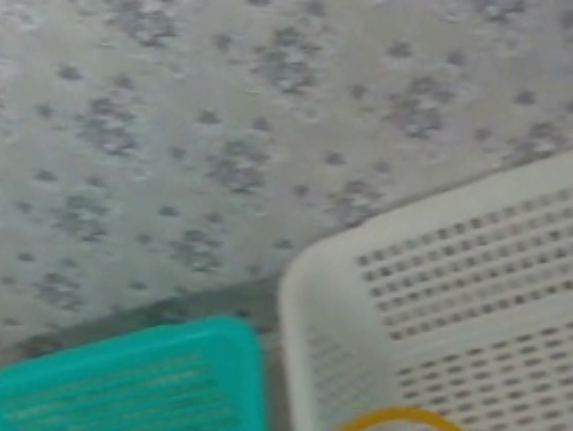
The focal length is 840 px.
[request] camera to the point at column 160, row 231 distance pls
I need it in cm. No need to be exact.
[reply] About 58 cm
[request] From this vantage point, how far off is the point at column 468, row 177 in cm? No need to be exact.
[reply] About 56 cm
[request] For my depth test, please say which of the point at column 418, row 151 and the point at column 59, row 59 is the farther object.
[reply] The point at column 418, row 151
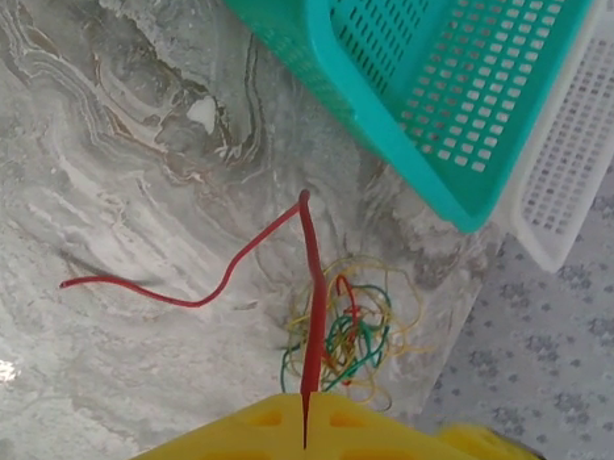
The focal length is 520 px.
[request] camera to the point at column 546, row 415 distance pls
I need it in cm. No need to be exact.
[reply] About 73 cm
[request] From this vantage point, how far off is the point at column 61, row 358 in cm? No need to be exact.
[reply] About 27 cm
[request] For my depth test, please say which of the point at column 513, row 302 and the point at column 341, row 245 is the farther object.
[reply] The point at column 513, row 302
